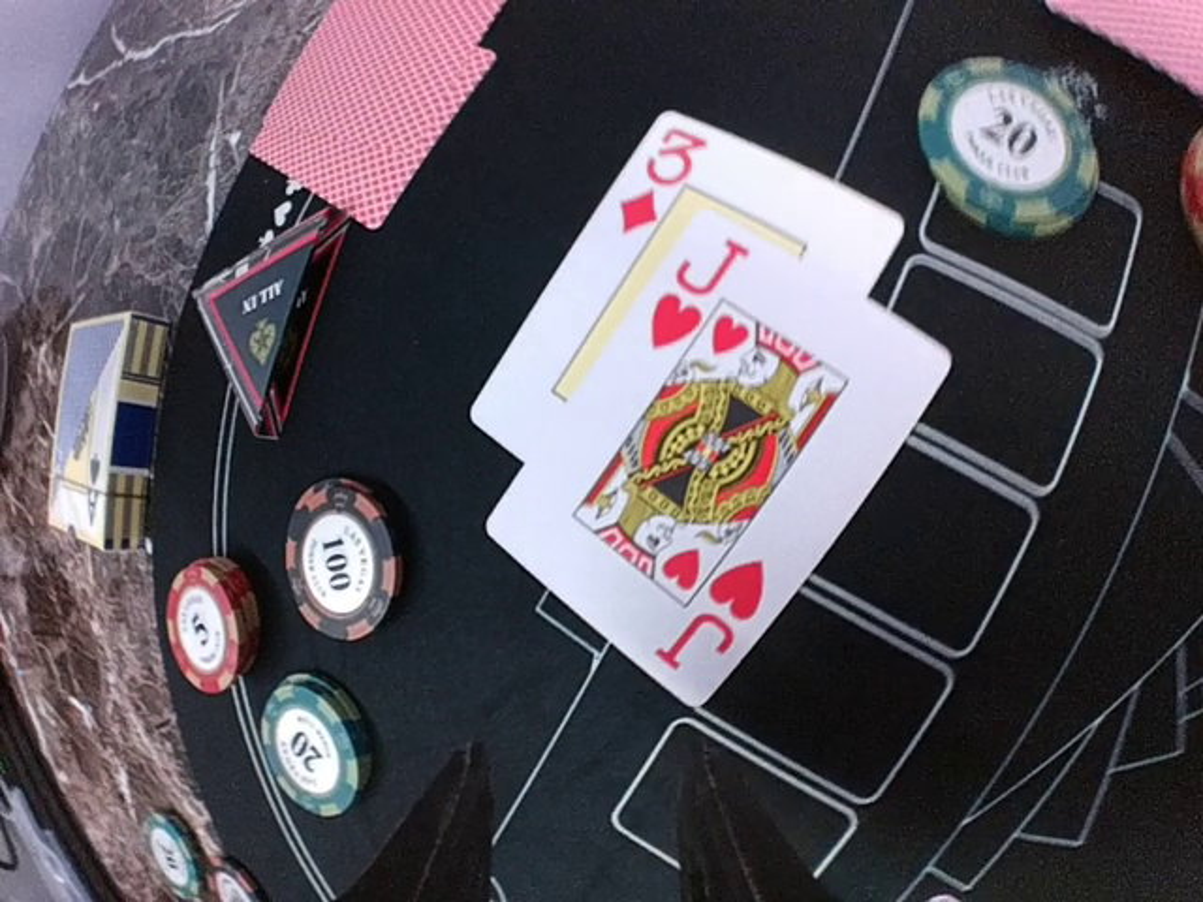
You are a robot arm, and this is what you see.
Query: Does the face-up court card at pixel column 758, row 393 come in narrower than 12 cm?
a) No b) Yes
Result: b
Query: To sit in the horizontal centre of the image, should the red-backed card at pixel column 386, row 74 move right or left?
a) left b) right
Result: b
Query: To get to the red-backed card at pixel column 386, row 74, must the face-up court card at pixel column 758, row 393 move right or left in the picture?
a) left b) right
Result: a
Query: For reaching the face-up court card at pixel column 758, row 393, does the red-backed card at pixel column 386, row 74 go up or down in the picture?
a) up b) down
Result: b
